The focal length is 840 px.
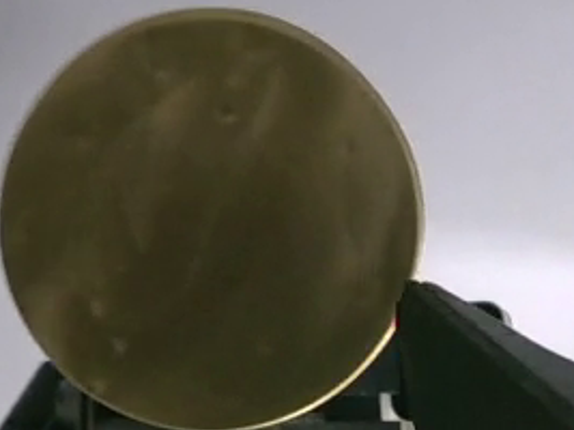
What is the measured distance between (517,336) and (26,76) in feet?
2.124

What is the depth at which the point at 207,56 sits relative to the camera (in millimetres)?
157

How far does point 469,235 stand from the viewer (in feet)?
2.523

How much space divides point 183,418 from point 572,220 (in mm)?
653

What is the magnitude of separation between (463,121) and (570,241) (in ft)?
0.498

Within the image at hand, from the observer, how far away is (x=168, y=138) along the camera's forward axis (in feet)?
0.524

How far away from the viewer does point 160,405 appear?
0.561 feet

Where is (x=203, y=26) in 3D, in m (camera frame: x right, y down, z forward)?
(-0.016, -0.035, 0.156)

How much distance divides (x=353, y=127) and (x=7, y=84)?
23.85 inches

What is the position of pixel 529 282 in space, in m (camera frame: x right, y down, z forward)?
(0.217, 0.061, 0.790)

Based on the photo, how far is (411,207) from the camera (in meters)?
0.162

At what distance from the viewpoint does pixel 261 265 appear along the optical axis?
0.164 meters

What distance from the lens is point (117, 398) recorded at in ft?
0.559

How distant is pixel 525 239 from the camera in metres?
0.772

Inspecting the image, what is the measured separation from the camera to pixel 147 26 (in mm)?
156

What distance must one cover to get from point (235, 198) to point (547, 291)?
68.0 centimetres

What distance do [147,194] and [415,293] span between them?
5.5 cm

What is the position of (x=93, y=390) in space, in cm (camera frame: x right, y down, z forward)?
(-4.0, 3.6, 17.0)
